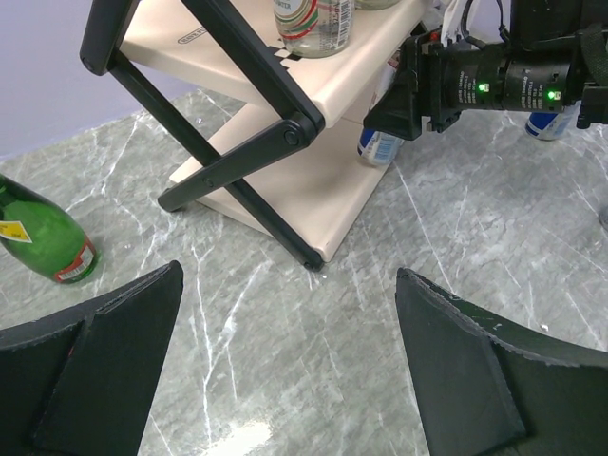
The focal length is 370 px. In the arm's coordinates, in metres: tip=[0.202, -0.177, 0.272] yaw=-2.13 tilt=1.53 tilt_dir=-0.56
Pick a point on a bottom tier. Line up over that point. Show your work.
Bottom tier: at (319, 187)
Spot straight below the gripper: (301, 411)
Offset right in the picture ~ 0.021 m
Offset up in the picture ~ 0.267 m
Picture right, in the arm's axes = (cos(yaw), sin(yaw)) = (cos(-2.13), sin(-2.13)) = (-0.531, -0.848)
Picture up, in the arm's axes = (-sin(yaw), cos(yaw)) = (0.848, -0.531)
Move = offset right * picture right + offset up * picture up = 0.021 * (-0.531, -0.848) + 0.267 * (0.848, -0.531) = (0.215, -0.160) m
New position = tip + move = (0.202, -0.177) + (0.215, -0.160) = (0.417, -0.337) m
Length of the move = sqrt(0.215**2 + (-0.160)**2) = 0.268 m
Lined up to begin with (within 0.02 m)? 0.268 >= 0.02, so no
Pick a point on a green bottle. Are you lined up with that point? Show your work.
Green bottle: at (39, 233)
Spot straight below the gripper: (301, 411)
Offset right in the picture ~ -0.270 m
Offset up in the picture ~ 0.146 m
Picture right, in the arm's axes = (cos(yaw), sin(yaw)) = (cos(-2.13), sin(-2.13)) = (-0.531, -0.848)
Picture up, in the arm's axes = (-sin(yaw), cos(yaw)) = (0.848, -0.531)
Move = offset right * picture right + offset up * picture up = -0.270 * (-0.531, -0.848) + 0.146 * (0.848, -0.531) = (0.267, 0.151) m
New position = tip + move = (0.202, -0.177) + (0.267, 0.151) = (0.469, -0.026) m
Length of the move = sqrt(0.267**2 + 0.151**2) = 0.307 m
Lined up (within 0.02 m)? 0.307 >= 0.02, so no
